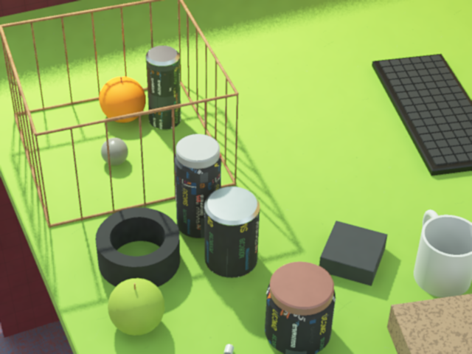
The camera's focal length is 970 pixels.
| the can at (163, 85) z-depth (centimetres) | 152 |
| d(the keyboard at (431, 110), the can at (163, 85)) (centimetres) | 45 |
| lens-to-keyboard at (431, 110) distance (centimetres) | 161 |
| the mug at (441, 266) depth value (centimetres) | 128 |
| the ball at (116, 151) depth (from camera) (centimetres) | 148 |
| nearest pick (the spot at (417, 307), the spot at (432, 104)) | spot at (417, 307) |
| the spot at (105, 186) distance from lens (centimetres) | 148 |
| estimated depth of the spot at (450, 228) (centimetres) | 134 |
